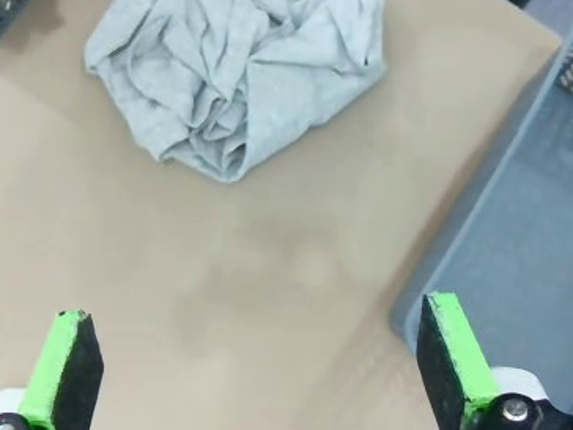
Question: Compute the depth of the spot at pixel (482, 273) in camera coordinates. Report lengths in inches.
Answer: I'd say 19.0 inches.

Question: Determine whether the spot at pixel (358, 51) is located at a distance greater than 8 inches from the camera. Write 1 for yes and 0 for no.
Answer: 1

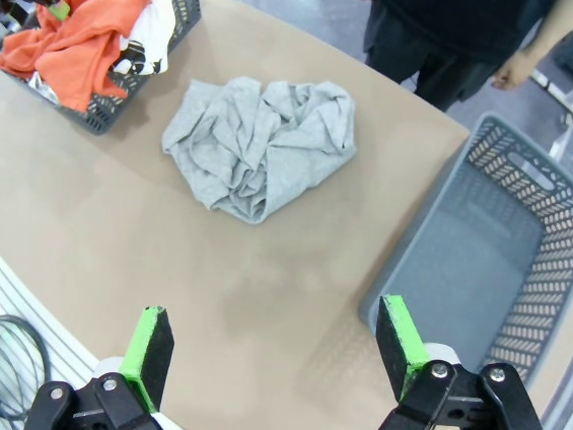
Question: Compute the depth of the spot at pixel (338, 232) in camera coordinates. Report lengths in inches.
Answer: I'd say 19.3 inches.

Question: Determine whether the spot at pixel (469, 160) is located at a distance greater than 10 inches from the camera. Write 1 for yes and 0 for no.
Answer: 1

